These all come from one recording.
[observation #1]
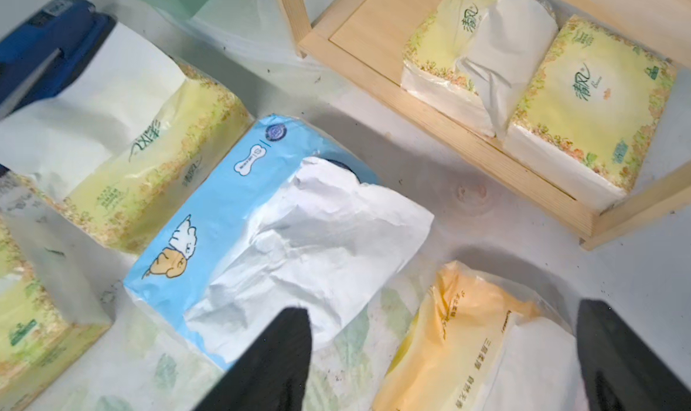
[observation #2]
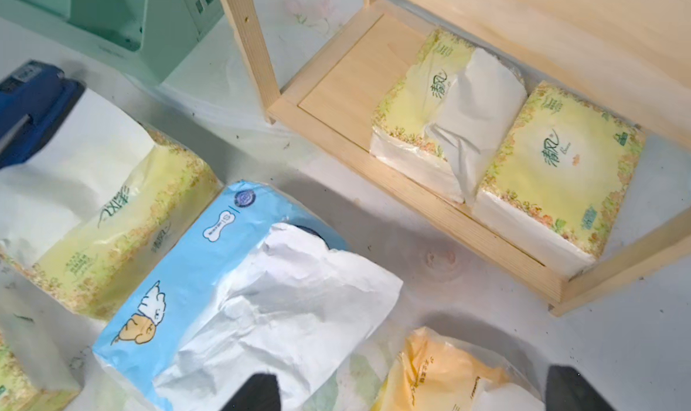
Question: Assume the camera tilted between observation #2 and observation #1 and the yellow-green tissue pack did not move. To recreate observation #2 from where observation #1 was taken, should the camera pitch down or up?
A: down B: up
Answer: B

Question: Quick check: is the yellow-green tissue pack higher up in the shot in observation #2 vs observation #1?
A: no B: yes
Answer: A

